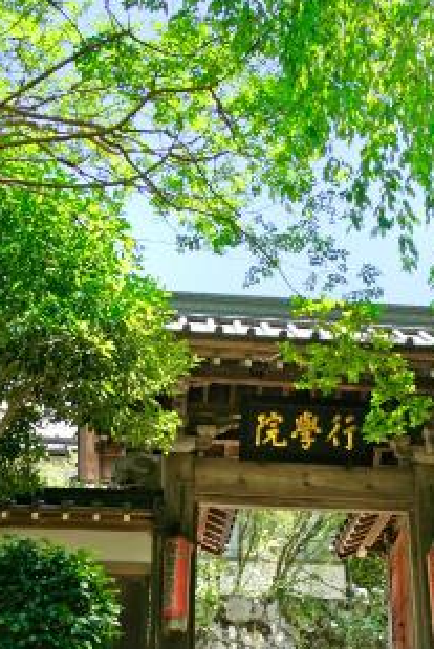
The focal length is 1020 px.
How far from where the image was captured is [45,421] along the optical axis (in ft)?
36.4

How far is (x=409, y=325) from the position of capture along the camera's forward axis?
16.9 meters

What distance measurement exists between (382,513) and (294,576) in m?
11.9

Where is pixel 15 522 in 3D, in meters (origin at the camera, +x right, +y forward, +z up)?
(-2.43, 12.33, -2.41)

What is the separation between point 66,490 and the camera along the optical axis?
40.6 ft

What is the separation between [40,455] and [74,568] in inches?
273

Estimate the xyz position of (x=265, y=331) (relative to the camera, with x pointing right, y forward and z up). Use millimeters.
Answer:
(547, 11496, -96)

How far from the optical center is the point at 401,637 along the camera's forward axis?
43.0 ft

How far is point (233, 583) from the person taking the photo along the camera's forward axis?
82.5 ft

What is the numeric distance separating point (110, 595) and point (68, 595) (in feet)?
1.17

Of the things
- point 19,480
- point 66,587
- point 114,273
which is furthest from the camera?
point 19,480

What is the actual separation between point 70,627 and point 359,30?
432cm

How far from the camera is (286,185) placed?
7.43 meters

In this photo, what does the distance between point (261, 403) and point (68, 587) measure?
25.0 feet

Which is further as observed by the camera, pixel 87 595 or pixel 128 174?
pixel 128 174

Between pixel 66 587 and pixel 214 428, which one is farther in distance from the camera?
pixel 214 428

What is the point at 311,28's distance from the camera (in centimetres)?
590

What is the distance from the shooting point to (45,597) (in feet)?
15.4

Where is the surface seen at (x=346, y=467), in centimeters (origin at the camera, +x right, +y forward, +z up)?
(161, 1247, -178)

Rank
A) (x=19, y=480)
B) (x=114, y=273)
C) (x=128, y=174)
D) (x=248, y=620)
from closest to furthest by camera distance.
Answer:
(x=128, y=174) < (x=114, y=273) < (x=19, y=480) < (x=248, y=620)

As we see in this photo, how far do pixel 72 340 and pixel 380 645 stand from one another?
15801 millimetres

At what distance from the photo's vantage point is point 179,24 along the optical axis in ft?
23.6

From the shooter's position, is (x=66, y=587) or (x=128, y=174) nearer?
(x=66, y=587)
